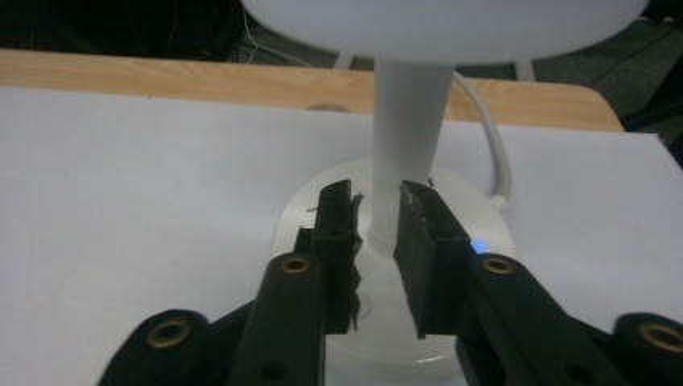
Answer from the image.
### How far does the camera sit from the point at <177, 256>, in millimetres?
199

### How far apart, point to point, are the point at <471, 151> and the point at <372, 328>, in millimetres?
160

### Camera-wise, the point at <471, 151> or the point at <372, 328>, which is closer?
point at <372, 328>

